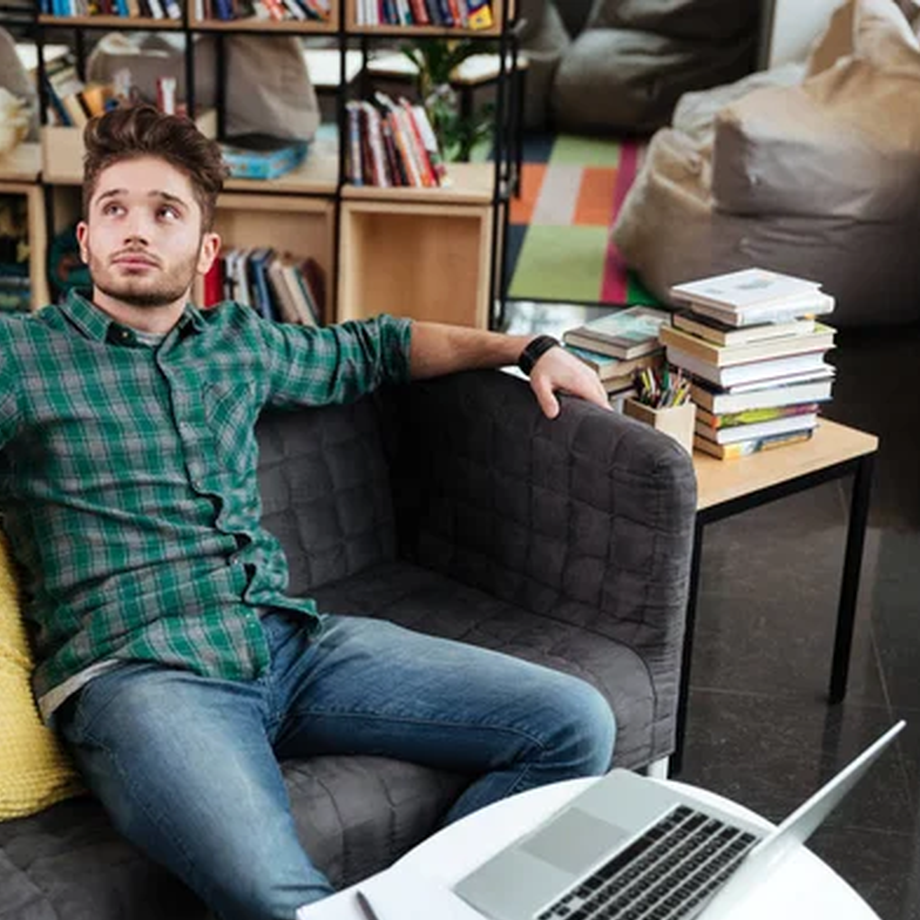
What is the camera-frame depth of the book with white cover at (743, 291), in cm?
286.3
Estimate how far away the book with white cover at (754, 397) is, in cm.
285.0
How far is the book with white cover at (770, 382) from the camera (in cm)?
287.3
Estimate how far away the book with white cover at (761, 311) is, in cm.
284.2
